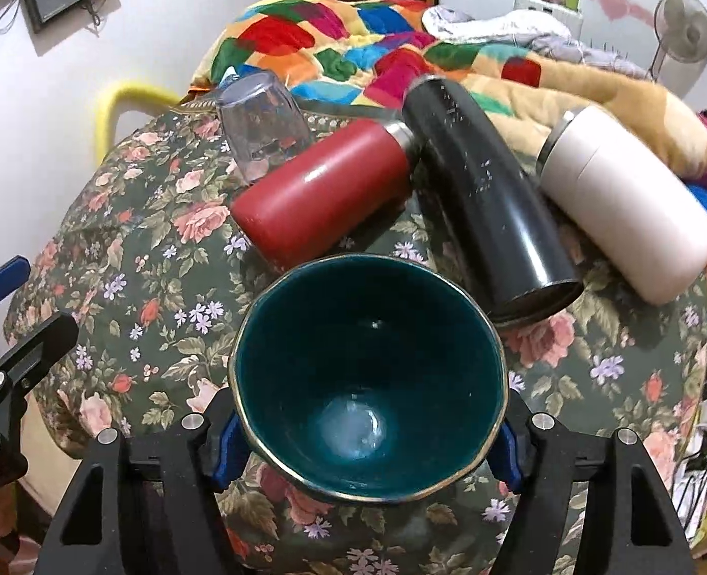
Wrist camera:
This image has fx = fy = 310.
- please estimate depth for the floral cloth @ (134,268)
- 23.1 centimetres.
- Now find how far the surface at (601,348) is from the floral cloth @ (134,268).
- 36.5 centimetres.
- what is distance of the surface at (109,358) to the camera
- 19.0 centimetres.
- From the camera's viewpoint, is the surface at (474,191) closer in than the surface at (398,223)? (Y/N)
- Y.
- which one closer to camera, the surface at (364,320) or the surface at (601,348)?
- The surface at (364,320).
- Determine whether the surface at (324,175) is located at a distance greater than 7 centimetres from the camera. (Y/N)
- Y.
